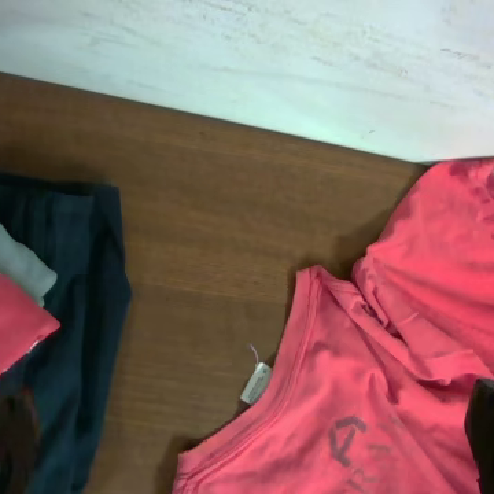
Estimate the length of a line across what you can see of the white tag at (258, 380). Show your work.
Actual size ≈ 3.2 cm
Endpoints: (247, 403), (267, 365)
Size in the image = √((267 − 247)² + (403 − 365)²) = 43 px
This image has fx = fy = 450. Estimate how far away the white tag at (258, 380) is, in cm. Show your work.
Distance from the camera = focal length × actual size / size in the image = 450 × 3.2 / 43 = 33.5 cm
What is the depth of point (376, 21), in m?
0.25
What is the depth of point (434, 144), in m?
0.38
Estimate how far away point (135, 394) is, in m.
0.32
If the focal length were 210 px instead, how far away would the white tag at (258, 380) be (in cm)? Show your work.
Distance from the camera = focal length × actual size / size in the image = 210 × 3.2 / 43 = 15.6 cm
